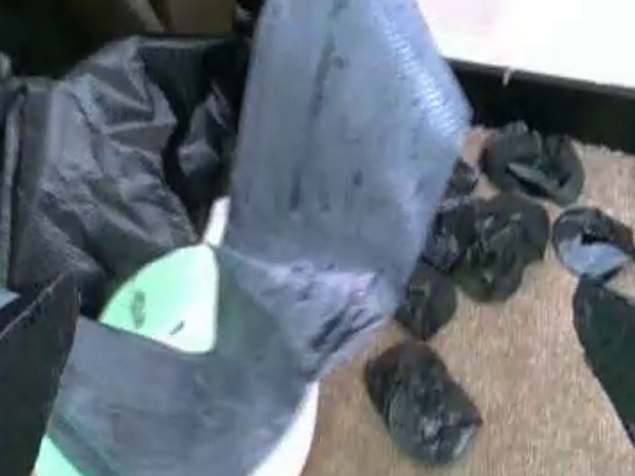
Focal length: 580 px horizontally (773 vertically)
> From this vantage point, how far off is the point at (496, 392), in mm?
Around 449 mm
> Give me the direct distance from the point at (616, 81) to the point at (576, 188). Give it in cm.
Around 8.2 cm
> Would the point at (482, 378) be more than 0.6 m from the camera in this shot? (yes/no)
No
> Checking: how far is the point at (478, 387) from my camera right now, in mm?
Around 451 mm
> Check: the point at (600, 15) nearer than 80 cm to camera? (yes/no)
Yes
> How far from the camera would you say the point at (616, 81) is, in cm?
Around 56.6 cm
